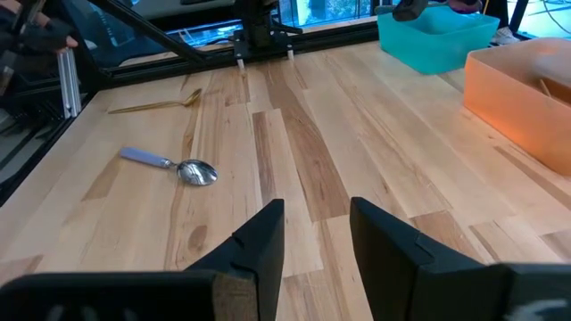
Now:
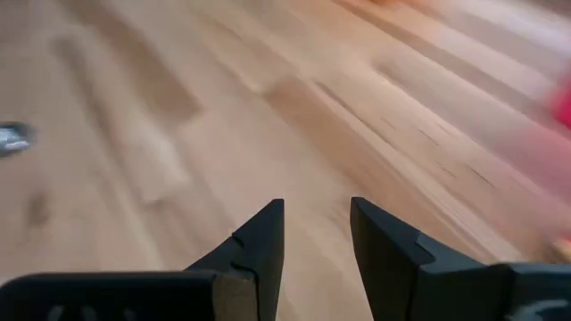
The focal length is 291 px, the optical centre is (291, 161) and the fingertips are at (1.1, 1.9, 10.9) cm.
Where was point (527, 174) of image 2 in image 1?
out of view
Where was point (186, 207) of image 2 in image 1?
[314, 294]
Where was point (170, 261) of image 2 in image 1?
out of view
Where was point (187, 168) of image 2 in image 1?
[325, 260]
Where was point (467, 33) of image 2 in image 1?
out of view
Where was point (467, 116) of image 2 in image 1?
out of view
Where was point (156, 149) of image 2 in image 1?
[303, 228]
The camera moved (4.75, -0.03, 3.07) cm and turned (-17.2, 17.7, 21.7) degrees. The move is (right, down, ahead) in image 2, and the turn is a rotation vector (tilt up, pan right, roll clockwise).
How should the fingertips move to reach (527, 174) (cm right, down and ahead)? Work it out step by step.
Same point in image 1: out of view, so can't triangulate
Depth ~ 19.0 cm
Right of the camera ~ 15.6 cm
Down from the camera ~ 0.9 cm
From the fingertips = (right, down, depth) - fingertips = (15.6, 0.9, 19.0) - (1.1, 1.9, 10.9) = (14.5, -1.0, 8.1) cm
Would closing now pinch that exact spot? no
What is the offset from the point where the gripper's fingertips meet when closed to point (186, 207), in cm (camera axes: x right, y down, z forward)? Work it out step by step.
Same point in image 1: (314, 294)
Lens distortion: small
Corrected for the turn = (314, 294) rotated by (17.2, -17.7, -21.7) degrees = (255, 200)
Shift in x = 255 - 186 = 69 px
Pixels from centre = 255 - 291 = -36 px
Depth = (focal length * move right - pixels from centre * move ahead) / shift = (291 * 4.75 - (-36) * 3.07) / 69 = (1382.25 - (-110.52)) / 69 = 1492.77 / 69 = 21.6 cm
Right of the camera = (x - centre x) * depth / focal length = (186 - 291) * 21.6 / 291 = -7.8 cm
Down from the camera = (y - centre y) * depth / focal length = (207 - 161) * 21.6 / 291 = 3.4 cm
From the fingertips = (right, down, depth) - fingertips = (-7.8, 3.4, 21.6) - (1.1, 1.9, 10.9) = (-8.9, 1.5, 10.7) cm
Would closing now pinch that exact spot? no
